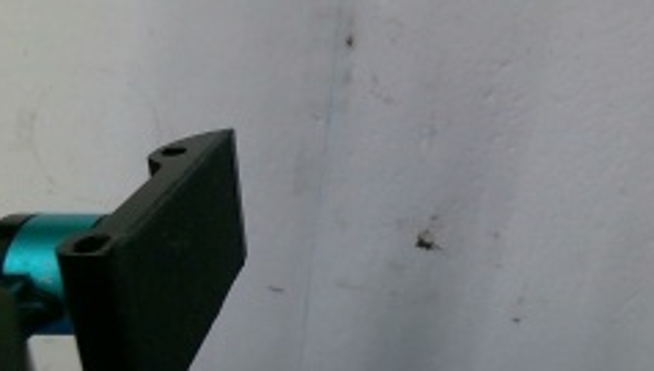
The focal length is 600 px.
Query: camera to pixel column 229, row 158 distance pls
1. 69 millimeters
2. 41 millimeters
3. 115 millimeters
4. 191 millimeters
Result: 3.
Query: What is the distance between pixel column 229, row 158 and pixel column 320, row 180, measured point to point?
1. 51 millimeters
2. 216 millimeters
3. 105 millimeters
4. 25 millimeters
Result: 3.
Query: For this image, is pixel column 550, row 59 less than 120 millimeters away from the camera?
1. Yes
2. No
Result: 2.
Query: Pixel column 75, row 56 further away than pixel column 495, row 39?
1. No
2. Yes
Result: 2.
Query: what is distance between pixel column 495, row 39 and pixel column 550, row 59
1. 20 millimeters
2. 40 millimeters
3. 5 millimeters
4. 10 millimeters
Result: 1.
